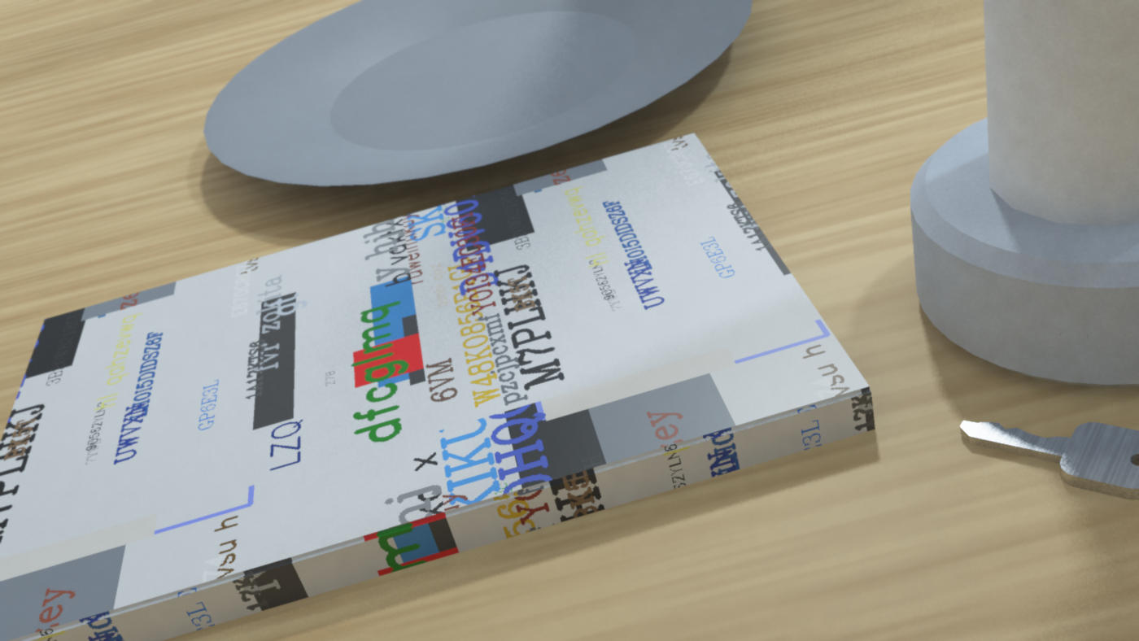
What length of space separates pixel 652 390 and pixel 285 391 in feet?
0.35

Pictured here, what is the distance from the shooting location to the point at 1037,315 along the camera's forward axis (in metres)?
0.28

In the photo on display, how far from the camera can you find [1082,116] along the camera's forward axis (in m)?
0.27

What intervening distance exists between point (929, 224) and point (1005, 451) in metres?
0.06

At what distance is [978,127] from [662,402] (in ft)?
0.39

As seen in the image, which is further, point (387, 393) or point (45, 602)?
point (387, 393)

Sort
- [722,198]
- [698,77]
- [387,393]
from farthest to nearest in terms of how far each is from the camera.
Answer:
[698,77] > [722,198] > [387,393]

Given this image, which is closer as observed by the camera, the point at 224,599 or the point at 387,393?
the point at 224,599

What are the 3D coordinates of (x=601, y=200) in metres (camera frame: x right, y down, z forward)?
(0.010, -0.039, 0.390)

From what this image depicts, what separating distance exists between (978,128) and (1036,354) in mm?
74

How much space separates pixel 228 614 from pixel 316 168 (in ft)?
0.70

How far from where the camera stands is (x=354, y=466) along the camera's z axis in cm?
30.3

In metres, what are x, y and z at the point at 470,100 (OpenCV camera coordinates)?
(-0.041, -0.092, 0.506)

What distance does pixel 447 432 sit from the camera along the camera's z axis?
1.006ft

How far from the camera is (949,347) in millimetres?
310

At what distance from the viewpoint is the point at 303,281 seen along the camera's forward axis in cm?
38.9

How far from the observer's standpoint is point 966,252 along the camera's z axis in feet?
0.94

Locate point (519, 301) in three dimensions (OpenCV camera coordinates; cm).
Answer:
(-1.4, -0.6, 35.1)

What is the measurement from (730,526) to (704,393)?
3.6cm

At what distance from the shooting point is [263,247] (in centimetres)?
44.4

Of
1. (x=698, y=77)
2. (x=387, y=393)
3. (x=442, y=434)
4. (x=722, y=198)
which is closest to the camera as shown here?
(x=442, y=434)

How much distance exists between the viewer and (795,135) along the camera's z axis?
425 millimetres

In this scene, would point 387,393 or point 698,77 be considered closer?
point 387,393
